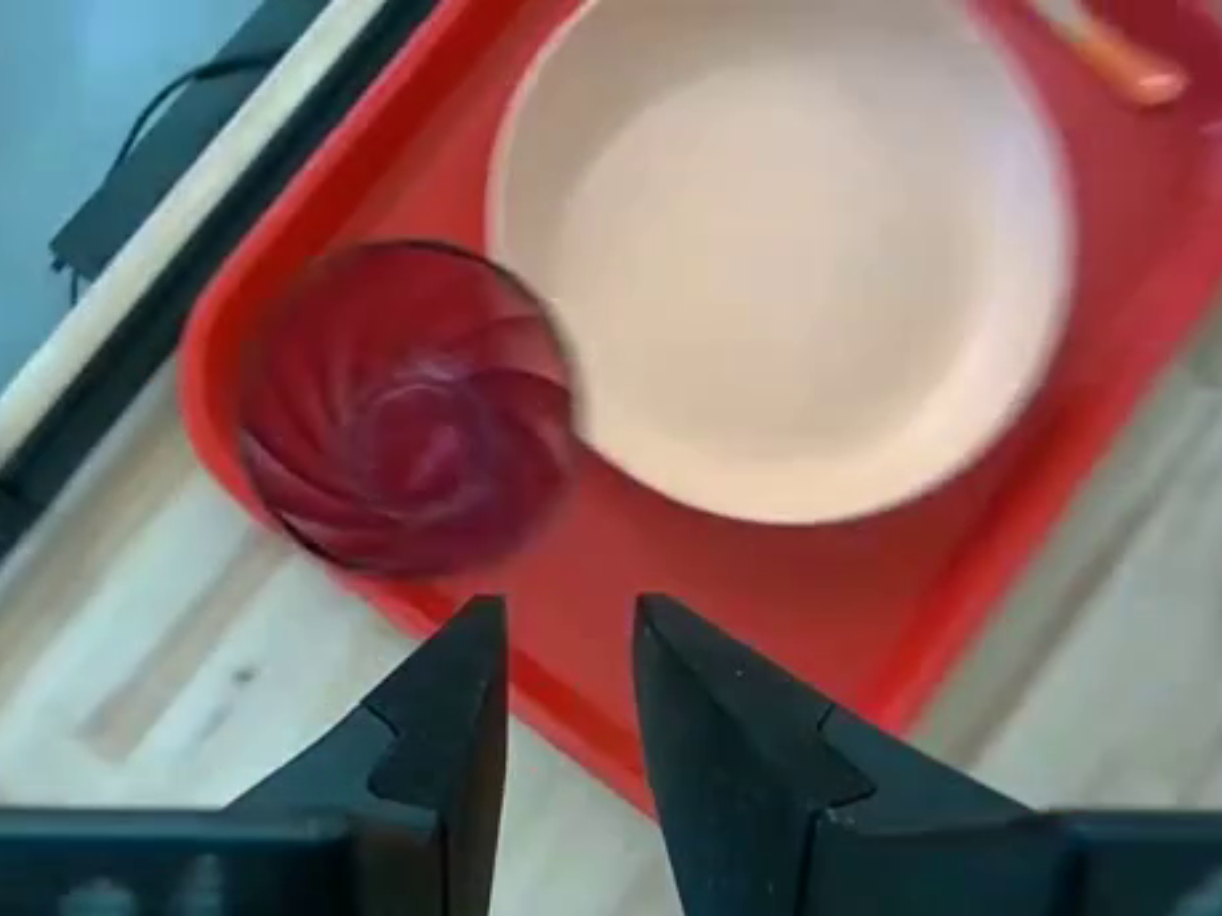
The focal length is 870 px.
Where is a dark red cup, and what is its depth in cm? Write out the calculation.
Position in the image: (368, 491)
Edges: (407, 243), (407, 573)
Apparent span = 573 − 243 = 330 px
True span ≈ 8.9 cm
Distance from the camera = focal length × true span / apparent span = 870 × 8.9 / 330 = 23.5 cm
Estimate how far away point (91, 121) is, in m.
1.207
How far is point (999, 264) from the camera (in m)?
0.387
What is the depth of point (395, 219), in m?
0.383
